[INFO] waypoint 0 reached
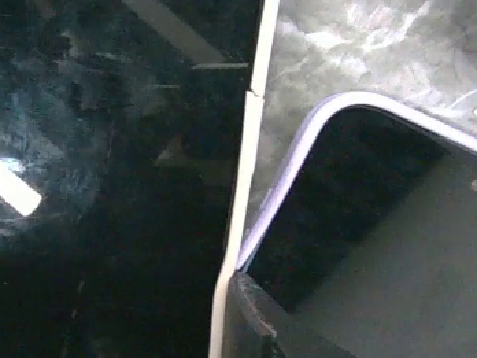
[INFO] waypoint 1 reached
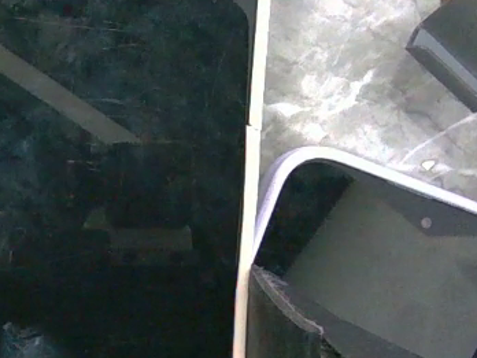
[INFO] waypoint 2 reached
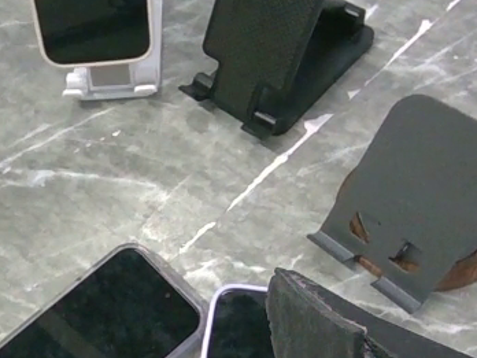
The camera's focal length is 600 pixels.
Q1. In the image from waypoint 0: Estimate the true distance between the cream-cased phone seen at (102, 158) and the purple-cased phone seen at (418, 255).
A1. Estimated: 0.085m.

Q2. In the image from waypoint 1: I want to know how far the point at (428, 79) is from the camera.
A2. The point at (428, 79) sits about 0.187m away.

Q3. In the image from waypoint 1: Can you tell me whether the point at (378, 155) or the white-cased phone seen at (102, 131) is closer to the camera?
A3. The white-cased phone seen at (102, 131), I think.

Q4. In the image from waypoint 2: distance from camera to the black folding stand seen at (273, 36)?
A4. Approximately 0.374m.

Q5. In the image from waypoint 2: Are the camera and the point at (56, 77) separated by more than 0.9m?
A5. No

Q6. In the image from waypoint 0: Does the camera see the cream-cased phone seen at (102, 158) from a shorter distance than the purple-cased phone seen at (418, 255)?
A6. Yes

